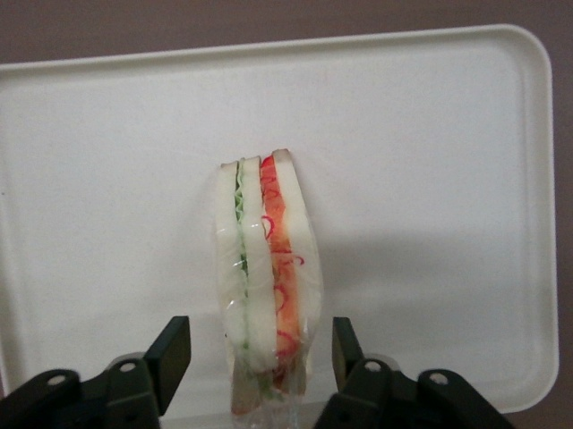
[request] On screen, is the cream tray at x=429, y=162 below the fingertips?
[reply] no
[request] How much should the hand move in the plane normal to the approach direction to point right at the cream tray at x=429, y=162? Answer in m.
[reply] 0.109 to the right; 0.078 up
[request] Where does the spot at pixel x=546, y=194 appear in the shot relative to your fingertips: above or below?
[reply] above
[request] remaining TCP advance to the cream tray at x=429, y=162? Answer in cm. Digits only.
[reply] 8.8
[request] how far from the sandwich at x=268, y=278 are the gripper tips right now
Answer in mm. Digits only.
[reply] 25
